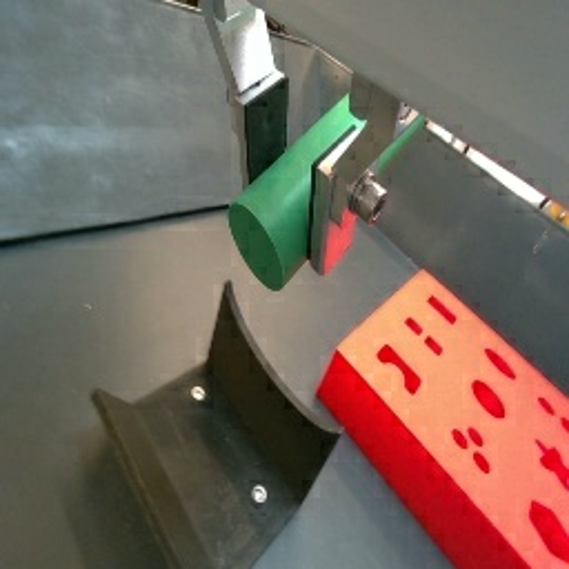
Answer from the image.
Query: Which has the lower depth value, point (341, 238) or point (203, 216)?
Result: point (341, 238)
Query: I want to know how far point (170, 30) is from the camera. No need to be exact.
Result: 445 millimetres
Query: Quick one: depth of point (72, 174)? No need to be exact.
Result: 348 millimetres
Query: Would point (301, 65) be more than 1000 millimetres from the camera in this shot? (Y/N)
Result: N
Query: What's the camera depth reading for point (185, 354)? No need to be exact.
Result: 310 millimetres
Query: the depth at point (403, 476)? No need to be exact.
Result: 290 millimetres
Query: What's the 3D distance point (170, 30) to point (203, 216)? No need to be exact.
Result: 186 millimetres
